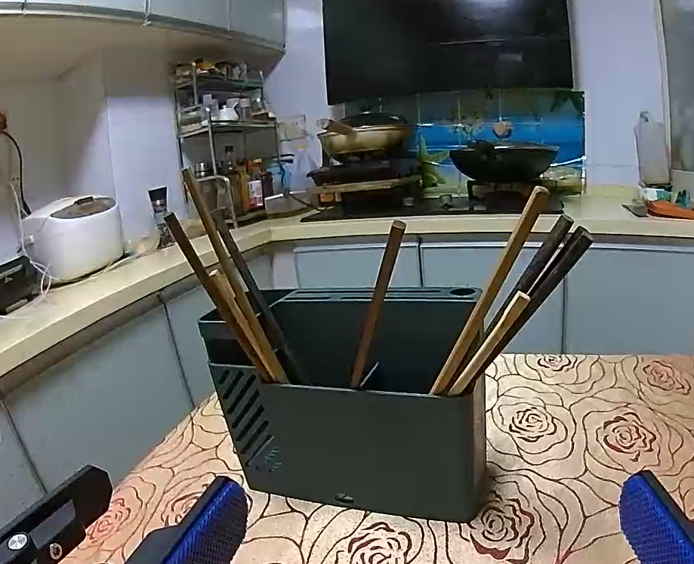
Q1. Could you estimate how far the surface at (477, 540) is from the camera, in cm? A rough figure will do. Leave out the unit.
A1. 29

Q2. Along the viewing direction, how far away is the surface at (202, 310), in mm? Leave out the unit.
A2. 1072

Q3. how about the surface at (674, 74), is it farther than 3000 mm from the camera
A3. No.

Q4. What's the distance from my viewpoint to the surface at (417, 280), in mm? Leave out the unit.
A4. 1197

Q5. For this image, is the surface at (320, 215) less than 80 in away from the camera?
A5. Yes.

